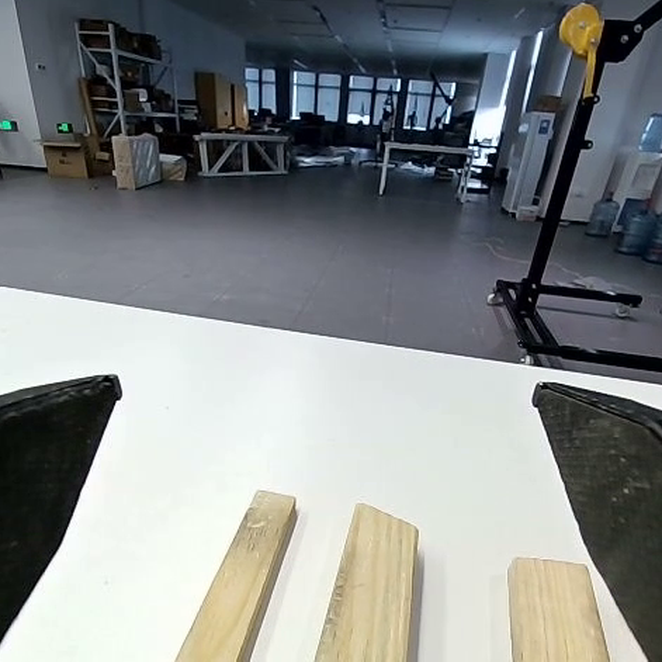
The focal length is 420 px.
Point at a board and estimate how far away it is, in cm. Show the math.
Location: (370, 606)
Edge pixels: (336, 581), (412, 601)
Size in the image = √((412 - 336)² + (601 - 581)²) = 79 px
Actual size ≈ 3.6 cm
Distance = focal length · actual size / size in the image = 420 · 3.6 / 79 = 19.1 cm
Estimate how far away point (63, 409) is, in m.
0.078
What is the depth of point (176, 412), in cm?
33.2
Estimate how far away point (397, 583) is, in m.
0.203
